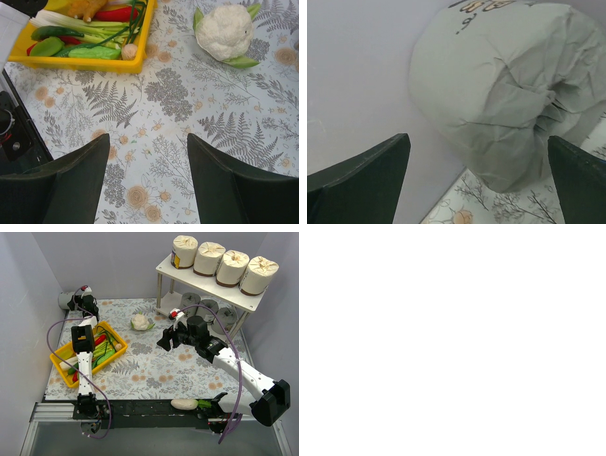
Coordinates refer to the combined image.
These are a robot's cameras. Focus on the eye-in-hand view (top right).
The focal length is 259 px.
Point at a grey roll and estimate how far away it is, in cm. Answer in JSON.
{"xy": [505, 87], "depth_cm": 12.1}
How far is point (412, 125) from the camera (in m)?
0.229
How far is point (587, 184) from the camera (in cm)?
9.6
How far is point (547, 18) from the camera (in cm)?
12.3
